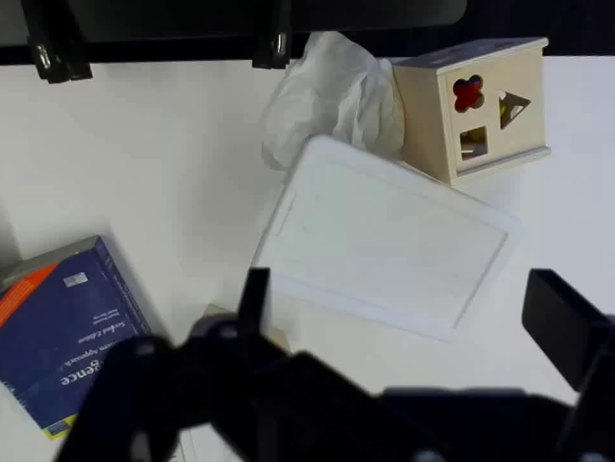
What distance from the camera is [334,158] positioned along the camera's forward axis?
22.01 inches

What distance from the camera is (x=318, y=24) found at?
0.59 m

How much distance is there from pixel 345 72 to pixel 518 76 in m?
0.20

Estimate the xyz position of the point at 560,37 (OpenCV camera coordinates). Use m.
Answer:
(0.837, -0.639, 1.559)

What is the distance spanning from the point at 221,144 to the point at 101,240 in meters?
0.20

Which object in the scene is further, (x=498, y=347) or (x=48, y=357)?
(x=498, y=347)

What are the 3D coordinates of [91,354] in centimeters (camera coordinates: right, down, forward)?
(-26.1, 14.9, 56.8)

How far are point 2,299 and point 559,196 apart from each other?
792 millimetres

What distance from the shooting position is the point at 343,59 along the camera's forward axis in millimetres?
593

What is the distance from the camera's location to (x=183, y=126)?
0.61 m

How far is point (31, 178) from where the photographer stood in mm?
585

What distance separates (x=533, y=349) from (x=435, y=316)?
336 mm

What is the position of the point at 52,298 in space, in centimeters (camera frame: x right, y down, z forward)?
(-29.0, 7.6, 53.6)

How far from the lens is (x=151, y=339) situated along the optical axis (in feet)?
0.35

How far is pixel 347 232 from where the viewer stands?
0.61 metres

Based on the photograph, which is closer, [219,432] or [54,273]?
[219,432]

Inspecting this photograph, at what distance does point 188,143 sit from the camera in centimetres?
61.8

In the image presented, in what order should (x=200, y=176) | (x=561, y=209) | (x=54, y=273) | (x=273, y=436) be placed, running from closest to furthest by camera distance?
1. (x=273, y=436)
2. (x=54, y=273)
3. (x=200, y=176)
4. (x=561, y=209)

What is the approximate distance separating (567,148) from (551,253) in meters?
0.18

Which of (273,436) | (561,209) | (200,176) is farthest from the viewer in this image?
(561,209)

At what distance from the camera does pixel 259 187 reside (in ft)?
2.17

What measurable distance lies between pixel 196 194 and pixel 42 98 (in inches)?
8.37

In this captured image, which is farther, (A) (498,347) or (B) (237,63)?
(A) (498,347)
